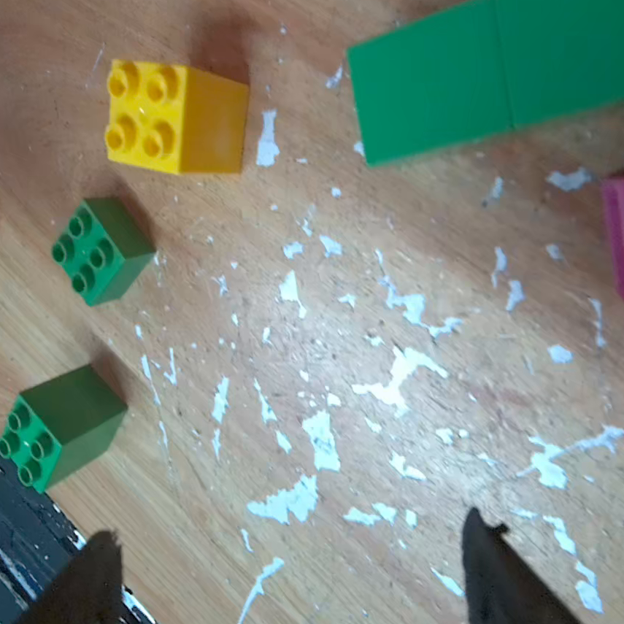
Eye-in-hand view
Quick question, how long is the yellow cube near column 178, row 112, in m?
0.047 meters
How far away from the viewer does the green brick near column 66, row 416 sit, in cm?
21.9 centimeters
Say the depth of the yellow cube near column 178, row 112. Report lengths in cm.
15.6 centimeters
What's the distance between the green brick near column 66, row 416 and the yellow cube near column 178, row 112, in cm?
14.0 centimeters
